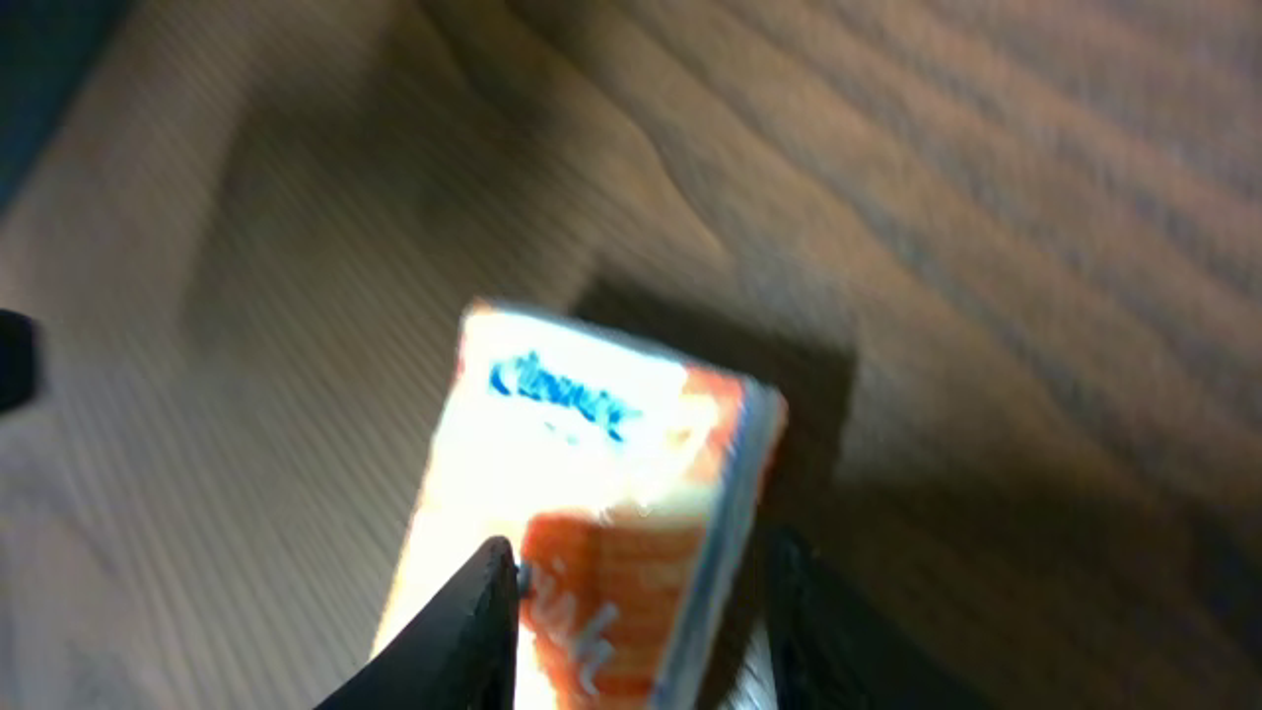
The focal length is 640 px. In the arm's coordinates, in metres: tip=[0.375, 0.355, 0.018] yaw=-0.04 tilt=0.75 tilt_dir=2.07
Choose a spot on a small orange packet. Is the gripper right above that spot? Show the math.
Small orange packet: at (602, 444)
Spot straight below the gripper: (623, 586)
Offset right in the image ≈ 0.000 m
Offset up in the image ≈ 0.021 m
Image right, in the arm's axes = (cos(yaw), sin(yaw)) = (cos(-0.04), sin(-0.04)) = (0.999, -0.040)
Image up, in the arm's axes = (-sin(yaw), cos(yaw)) = (0.040, 0.999)
Move = offset right × image right + offset up × image up = 0.000 × (0.999, -0.040) + 0.021 × (0.040, 0.999) = (0.001, 0.021) m
New position = tip + move = (0.375, 0.355) + (0.001, 0.021) = (0.376, 0.376) m
Length of the move = √(0.001² + 0.021²) = 0.021 m
Lined up (within 0.02 m)? 0.021 ≥ 0.02, so no
